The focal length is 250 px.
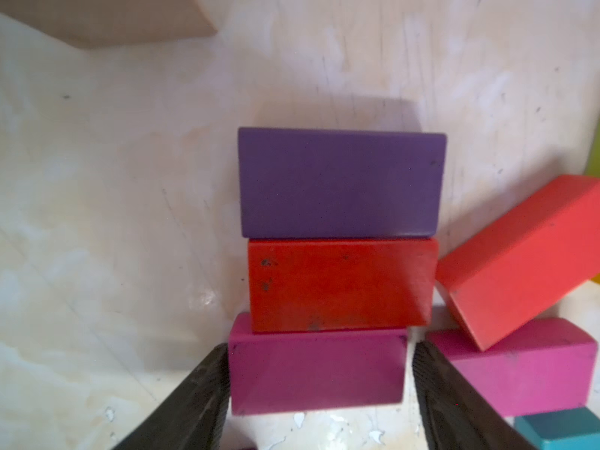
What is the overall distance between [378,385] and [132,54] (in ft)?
0.416

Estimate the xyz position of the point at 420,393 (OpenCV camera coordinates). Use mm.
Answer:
(44, 56, 89)

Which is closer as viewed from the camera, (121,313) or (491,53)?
(491,53)

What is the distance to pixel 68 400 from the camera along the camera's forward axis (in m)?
0.105

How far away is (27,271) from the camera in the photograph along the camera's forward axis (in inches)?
3.65

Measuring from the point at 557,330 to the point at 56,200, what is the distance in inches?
7.28

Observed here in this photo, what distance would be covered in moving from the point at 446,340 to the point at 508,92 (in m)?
0.087

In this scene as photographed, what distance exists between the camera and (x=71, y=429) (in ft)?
0.356

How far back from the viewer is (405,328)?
0.084m

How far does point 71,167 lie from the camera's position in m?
0.085

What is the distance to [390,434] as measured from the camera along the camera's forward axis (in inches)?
4.44

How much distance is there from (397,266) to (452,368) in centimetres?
3.4

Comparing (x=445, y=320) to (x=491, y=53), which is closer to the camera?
(x=491, y=53)

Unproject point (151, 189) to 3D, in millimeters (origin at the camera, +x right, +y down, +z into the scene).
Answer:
(-48, -11, 86)

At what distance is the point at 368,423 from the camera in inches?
4.37

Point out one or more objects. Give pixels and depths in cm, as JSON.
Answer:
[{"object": "red block", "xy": [341, 284], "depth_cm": 8.0}, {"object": "purple block", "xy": [341, 183], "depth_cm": 7.3}, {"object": "magenta block", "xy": [316, 370], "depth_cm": 8.7}]

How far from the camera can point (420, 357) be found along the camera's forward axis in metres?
0.087
